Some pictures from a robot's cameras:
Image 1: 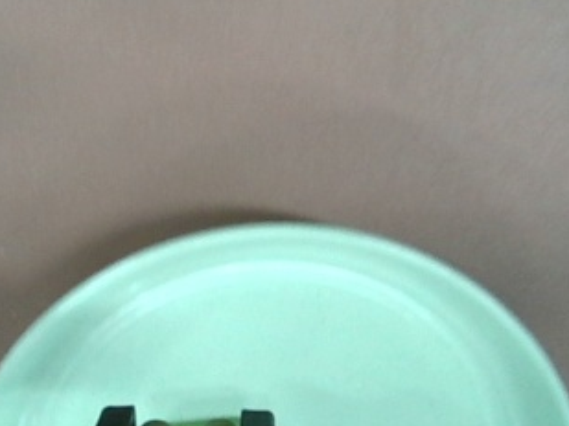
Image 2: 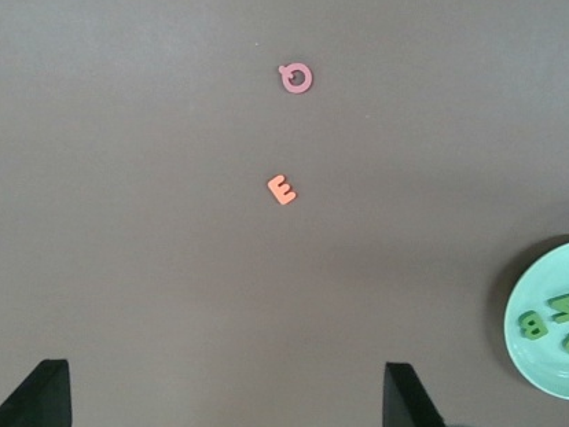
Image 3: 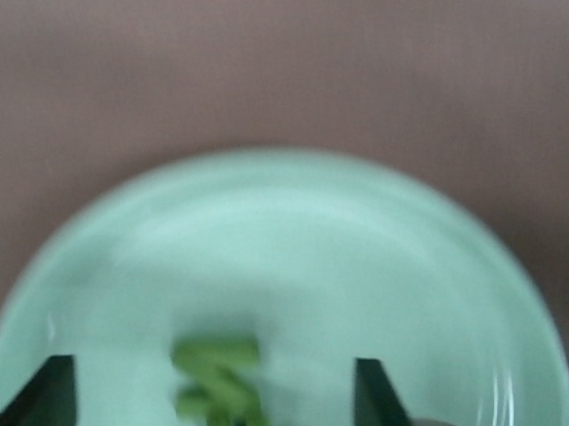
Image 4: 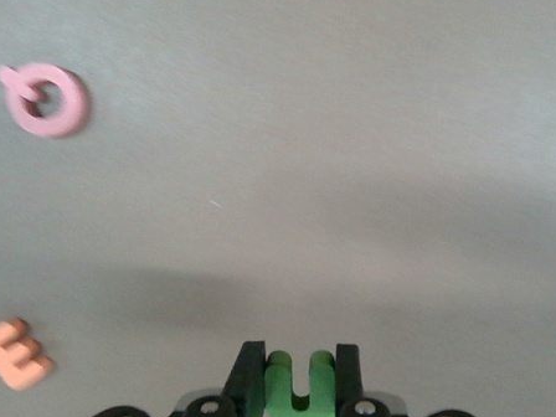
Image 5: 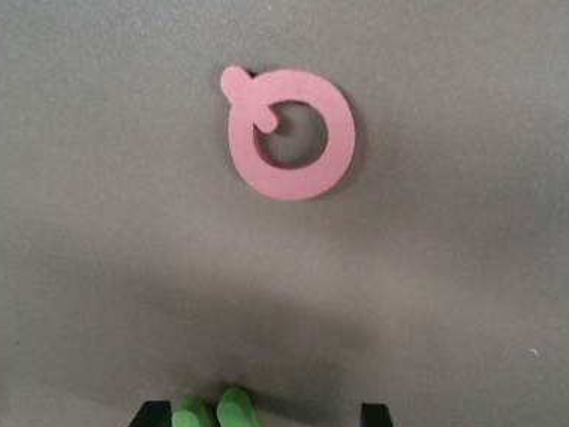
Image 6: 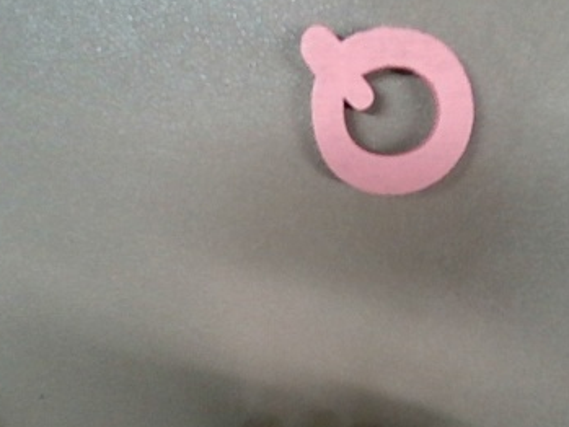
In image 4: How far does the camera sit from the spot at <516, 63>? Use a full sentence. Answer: The spot at <516, 63> lies at roughly 0.221 m from the camera.
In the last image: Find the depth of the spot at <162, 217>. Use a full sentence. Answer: From the lens, the spot at <162, 217> is about 0.145 m away.
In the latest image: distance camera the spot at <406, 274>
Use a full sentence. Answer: As far as I can tell, the spot at <406, 274> is 0.138 m from the camera.
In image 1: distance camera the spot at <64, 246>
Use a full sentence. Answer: Along the camera's viewing axis, the spot at <64, 246> is 0.223 m out.
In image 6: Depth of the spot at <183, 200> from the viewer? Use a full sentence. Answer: From where the picture was taken, the spot at <183, 200> is about 0.143 m away.
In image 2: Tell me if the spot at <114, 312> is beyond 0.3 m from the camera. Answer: Yes.
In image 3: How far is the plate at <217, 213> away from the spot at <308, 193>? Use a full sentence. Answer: The real-world distance between the plate at <217, 213> and the spot at <308, 193> is approximately 0.031 m.
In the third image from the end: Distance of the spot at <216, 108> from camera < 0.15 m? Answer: No.
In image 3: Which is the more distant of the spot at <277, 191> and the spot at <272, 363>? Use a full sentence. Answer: Between the spot at <272, 363> and the spot at <277, 191>, the one that lies farther from the camera is the spot at <272, 363>.
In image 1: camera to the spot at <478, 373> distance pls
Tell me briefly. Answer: The spot at <478, 373> is at a depth of 0.237 m.
